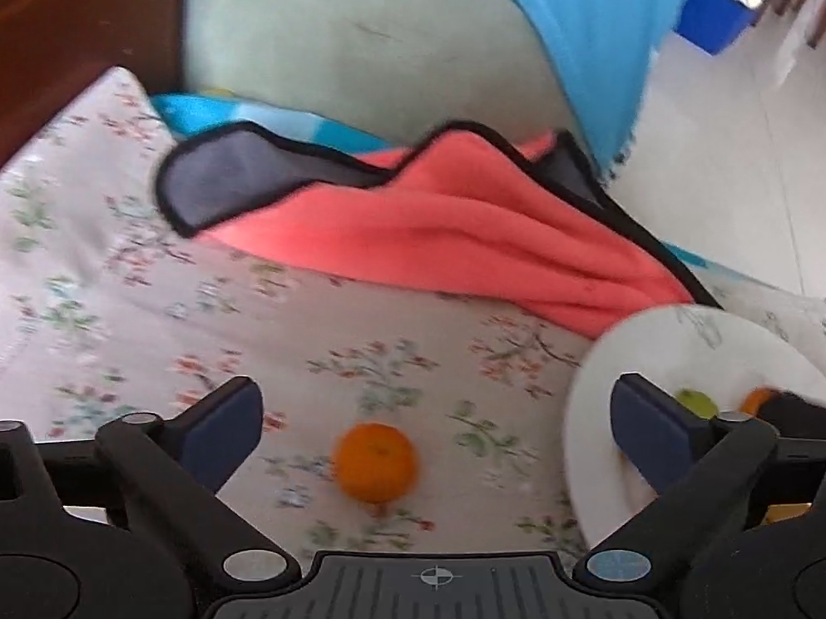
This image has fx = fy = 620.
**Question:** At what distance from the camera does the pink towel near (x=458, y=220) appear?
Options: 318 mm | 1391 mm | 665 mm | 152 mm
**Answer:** 318 mm

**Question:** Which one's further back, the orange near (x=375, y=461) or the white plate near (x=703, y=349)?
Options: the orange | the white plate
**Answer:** the white plate

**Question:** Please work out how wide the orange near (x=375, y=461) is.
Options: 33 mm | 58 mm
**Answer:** 33 mm

